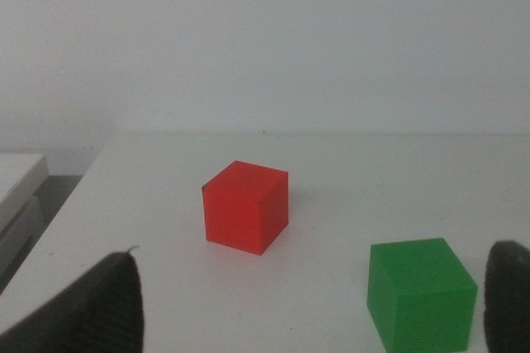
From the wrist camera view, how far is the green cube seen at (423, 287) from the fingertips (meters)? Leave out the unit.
0.240

